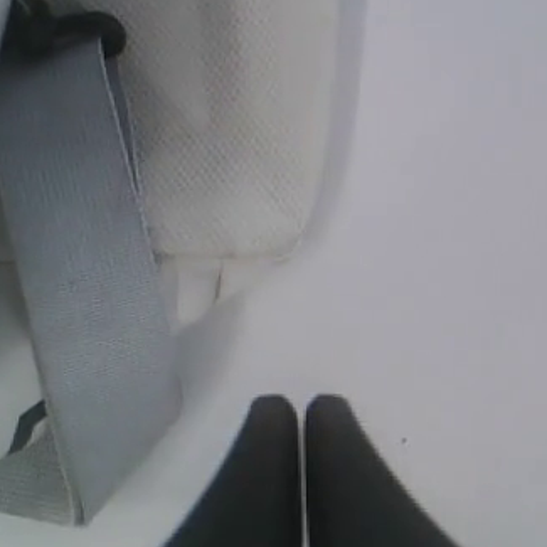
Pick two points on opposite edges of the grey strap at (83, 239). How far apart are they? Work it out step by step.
Real size ≈ 14.4 cm
Opposite edges: (37, 515), (109, 84)
Size in the image = √((109 - 37)² + (515 - 84)²) = 437 px
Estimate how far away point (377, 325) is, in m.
0.28
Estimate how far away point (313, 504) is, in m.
0.09
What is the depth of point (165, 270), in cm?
26.3
